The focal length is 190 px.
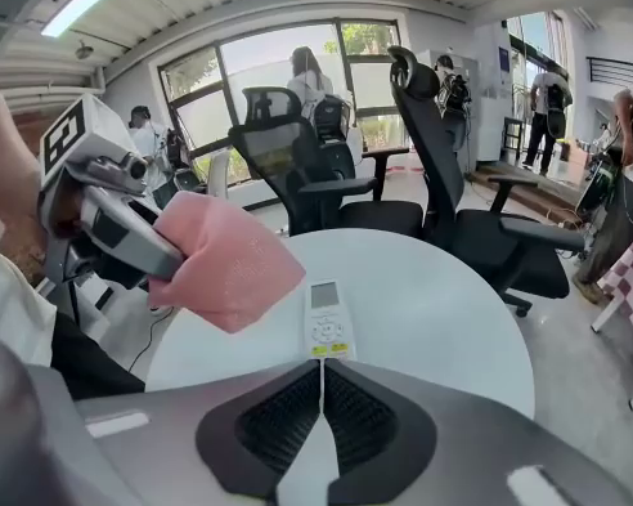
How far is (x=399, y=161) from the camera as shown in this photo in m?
2.698

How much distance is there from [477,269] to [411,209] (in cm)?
43.6

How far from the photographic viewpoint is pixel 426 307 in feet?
0.679

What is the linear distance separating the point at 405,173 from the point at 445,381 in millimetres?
3173

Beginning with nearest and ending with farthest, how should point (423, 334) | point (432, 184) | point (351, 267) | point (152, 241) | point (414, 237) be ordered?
point (152, 241)
point (423, 334)
point (351, 267)
point (432, 184)
point (414, 237)

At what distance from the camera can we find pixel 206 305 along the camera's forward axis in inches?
4.75

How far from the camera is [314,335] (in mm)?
194

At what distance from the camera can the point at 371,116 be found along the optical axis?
2.683m

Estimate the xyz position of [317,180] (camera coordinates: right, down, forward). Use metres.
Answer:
(0.001, -0.352, 0.922)

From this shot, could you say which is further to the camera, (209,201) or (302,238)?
(302,238)

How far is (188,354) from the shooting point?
0.710 feet

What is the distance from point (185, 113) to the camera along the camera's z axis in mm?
2428

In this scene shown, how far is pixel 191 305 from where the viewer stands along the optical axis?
0.121 m

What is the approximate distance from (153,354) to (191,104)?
146.38 inches

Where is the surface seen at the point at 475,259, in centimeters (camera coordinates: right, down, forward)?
(51.4, 1.4, 51.9)

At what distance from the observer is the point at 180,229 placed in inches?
5.03

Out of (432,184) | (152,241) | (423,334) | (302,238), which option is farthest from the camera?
(432,184)

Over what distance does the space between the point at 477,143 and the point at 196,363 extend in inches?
149.03

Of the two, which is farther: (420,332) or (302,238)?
(302,238)

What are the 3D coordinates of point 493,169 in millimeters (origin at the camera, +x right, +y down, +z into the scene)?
(2674, -1335, 2209)

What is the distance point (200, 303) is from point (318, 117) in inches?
64.66

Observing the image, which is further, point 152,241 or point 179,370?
point 179,370

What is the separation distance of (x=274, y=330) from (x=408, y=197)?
7.701 feet
